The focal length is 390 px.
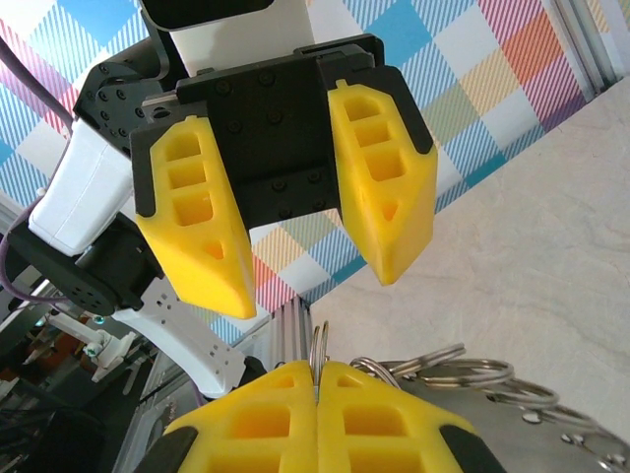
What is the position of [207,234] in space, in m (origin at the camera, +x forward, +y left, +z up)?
(0.104, 0.028, 0.001)

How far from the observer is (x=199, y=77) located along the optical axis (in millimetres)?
141

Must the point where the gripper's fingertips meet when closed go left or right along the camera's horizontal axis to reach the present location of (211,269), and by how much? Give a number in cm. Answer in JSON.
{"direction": "left", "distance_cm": 2.7}

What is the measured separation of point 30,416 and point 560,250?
11.557 feet

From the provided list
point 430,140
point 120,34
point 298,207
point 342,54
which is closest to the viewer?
point 430,140

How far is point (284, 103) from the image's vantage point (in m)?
0.15

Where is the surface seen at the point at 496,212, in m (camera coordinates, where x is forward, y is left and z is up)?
(0.632, -0.306, 0.042)

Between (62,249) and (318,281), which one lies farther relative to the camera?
(318,281)

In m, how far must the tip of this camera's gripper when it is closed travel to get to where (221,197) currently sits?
0.06

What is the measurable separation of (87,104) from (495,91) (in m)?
0.70

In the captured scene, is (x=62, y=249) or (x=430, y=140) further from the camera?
(x=62, y=249)

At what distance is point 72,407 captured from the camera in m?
3.27

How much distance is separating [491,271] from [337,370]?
53.3cm

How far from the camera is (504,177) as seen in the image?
67.9 cm

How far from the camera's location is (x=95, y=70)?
0.23 meters

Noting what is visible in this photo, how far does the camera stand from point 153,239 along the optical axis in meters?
0.10

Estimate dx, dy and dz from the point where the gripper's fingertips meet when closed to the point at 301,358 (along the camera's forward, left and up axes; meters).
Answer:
(0.613, 0.017, -0.185)

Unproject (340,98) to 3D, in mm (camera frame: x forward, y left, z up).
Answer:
(125, -10, 45)

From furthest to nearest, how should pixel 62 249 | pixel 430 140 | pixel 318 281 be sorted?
pixel 318 281 > pixel 62 249 > pixel 430 140

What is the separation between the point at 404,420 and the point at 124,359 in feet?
4.91

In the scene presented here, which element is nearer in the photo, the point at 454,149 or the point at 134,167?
the point at 134,167

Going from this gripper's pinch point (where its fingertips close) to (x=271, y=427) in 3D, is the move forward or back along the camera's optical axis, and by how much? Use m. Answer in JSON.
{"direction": "back", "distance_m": 0.019}

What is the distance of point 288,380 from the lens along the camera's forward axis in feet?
0.27

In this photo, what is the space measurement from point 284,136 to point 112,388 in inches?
164.40

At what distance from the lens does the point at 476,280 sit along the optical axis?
560 millimetres

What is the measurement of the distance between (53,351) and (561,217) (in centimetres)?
404.1

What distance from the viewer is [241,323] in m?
0.91
